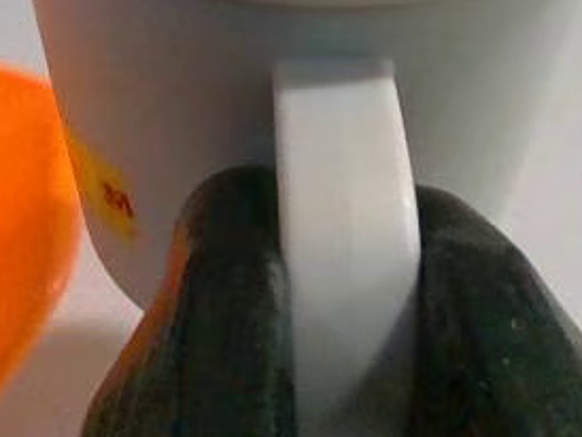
**Question:** Let me know the depth of the point at 139,56.
**Answer:** 9cm

**Question:** Which is the more distant of the point at 111,196 and the point at 302,191?
**Answer:** the point at 111,196

**Question:** Depth of the point at 69,60 from the viewer?
**Answer:** 10cm

**Question:** Depth check: which is nearer the camera, the point at 419,287 or the point at 444,151?
**Answer:** the point at 419,287

